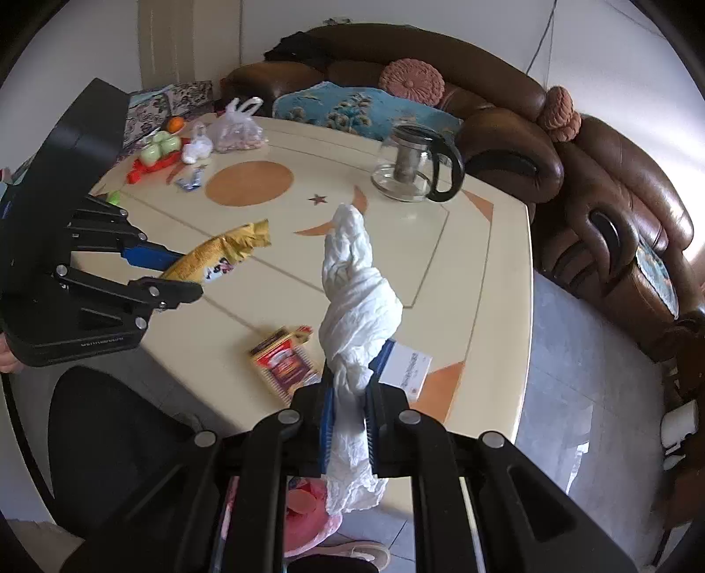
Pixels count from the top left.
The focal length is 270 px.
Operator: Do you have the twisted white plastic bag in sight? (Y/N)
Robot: Y
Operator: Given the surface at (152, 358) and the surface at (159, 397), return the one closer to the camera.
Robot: the surface at (152, 358)
